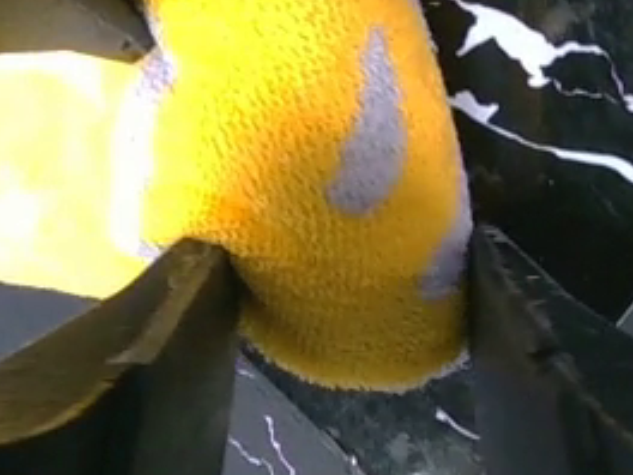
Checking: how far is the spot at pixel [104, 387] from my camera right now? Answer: roughly 8.4 centimeters
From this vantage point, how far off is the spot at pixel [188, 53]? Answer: roughly 11.9 centimeters
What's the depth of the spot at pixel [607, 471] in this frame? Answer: roughly 6.8 centimeters
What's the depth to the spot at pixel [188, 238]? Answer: roughly 13.4 centimeters
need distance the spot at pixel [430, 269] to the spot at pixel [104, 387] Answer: roughly 6.0 centimeters
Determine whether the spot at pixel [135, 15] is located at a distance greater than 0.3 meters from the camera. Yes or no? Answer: no
